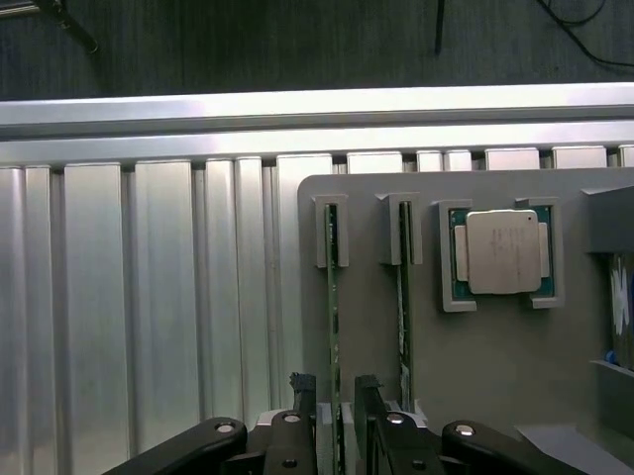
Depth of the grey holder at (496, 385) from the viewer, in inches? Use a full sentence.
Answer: The z-distance from the camera to the grey holder at (496, 385) is 8.3in.
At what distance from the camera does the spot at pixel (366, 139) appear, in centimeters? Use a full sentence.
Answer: Along the camera's viewing axis, the spot at pixel (366, 139) is 22.2cm out.
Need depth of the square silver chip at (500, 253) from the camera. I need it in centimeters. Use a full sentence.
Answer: Relative to the camera, the square silver chip at (500, 253) sits at a depth of 19.9cm.
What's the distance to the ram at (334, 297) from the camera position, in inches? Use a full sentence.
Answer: The camera is separated from the ram at (334, 297) by 7.7in.
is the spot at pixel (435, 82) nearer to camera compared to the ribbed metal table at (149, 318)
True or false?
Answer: False
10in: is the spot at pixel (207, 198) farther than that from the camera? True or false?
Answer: False
